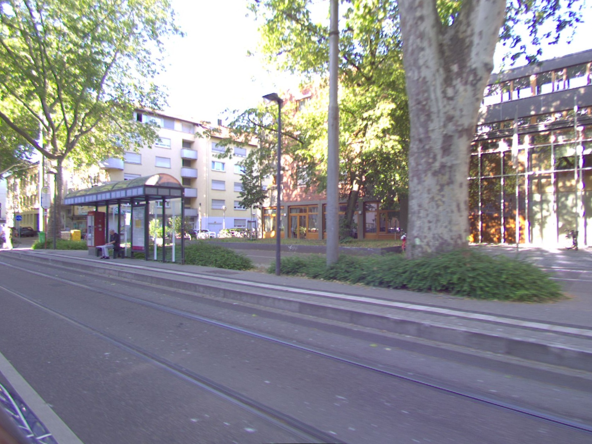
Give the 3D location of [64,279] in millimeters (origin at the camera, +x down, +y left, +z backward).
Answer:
(1747, 7199, -11716)

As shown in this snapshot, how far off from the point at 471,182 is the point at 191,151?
174 ft

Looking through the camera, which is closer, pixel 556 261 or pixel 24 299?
pixel 24 299

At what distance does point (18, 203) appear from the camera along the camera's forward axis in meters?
76.6

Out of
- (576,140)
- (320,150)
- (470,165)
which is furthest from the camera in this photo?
(576,140)

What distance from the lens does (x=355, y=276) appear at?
7.93 meters

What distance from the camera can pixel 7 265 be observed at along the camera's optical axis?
55.9 feet

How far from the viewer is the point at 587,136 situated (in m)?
20.9

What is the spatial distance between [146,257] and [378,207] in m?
17.7

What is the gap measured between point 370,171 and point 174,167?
121 feet

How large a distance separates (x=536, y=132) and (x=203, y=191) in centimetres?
4167

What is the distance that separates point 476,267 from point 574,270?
24.9 feet

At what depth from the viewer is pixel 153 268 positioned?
1158 centimetres

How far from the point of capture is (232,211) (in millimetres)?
56239

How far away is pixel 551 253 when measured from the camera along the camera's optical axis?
56.9 feet

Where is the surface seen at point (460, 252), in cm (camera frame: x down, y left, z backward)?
(55, -307, -681)

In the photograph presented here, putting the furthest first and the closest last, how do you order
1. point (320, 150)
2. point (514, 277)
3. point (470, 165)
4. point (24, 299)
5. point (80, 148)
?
point (80, 148) > point (320, 150) > point (24, 299) > point (470, 165) > point (514, 277)

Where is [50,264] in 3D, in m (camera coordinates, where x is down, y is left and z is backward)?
(1.63, 9.72, -14.92)

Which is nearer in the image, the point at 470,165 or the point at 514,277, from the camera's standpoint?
the point at 514,277

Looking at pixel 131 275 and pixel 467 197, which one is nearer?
pixel 467 197

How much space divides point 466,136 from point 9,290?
37.3ft

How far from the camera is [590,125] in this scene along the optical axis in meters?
20.5

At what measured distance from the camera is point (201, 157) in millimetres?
53611
